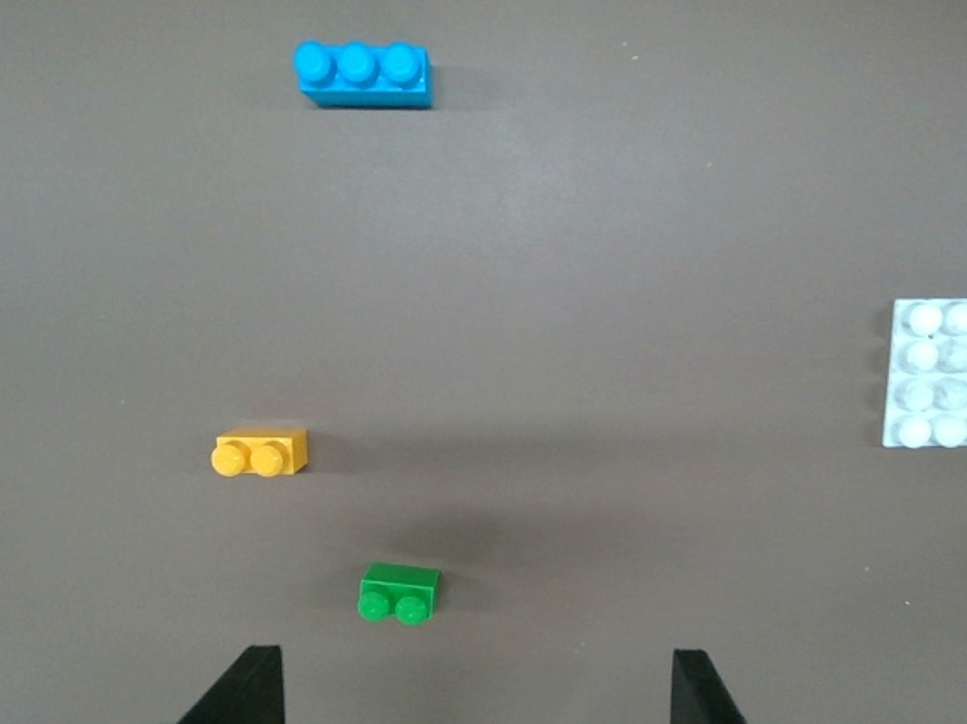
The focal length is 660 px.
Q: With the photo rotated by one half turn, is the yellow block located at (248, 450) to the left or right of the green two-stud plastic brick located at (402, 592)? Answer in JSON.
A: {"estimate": "right"}
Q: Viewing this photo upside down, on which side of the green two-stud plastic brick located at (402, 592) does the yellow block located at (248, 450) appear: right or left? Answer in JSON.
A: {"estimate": "right"}
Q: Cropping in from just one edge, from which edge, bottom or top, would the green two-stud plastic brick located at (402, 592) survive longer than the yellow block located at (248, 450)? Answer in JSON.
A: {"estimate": "top"}
